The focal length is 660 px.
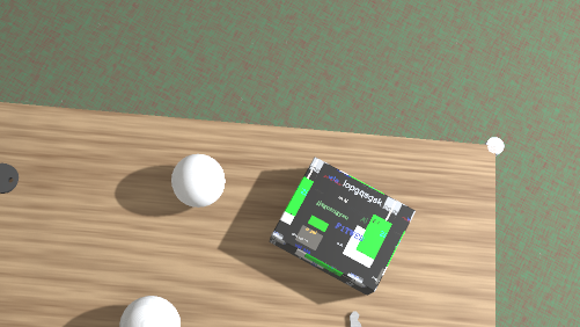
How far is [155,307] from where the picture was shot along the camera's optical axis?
17.61 inches

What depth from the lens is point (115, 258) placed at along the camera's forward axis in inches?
19.39

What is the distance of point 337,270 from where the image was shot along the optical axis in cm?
47.5

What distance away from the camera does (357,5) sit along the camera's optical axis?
1117mm

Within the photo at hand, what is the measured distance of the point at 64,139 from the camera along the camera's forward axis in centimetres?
51.6

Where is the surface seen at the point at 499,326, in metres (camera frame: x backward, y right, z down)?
(-0.983, 0.311, 0.242)

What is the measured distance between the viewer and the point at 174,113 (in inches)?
40.87

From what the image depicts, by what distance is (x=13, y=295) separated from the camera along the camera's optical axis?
1.570 ft

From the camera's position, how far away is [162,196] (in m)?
0.51

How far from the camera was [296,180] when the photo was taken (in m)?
0.52
